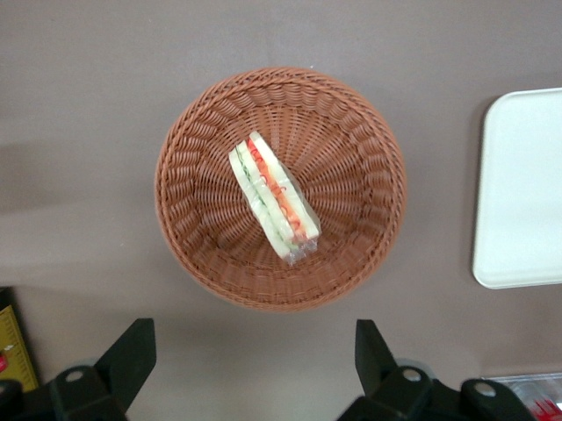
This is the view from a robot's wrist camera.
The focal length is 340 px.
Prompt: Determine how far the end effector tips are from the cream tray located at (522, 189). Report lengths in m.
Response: 0.448m.

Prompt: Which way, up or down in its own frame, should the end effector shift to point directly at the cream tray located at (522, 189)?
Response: Up.

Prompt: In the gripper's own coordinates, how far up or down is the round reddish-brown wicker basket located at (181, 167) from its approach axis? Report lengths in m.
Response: Up by 0.067m.

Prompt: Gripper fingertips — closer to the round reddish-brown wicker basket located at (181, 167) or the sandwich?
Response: the sandwich

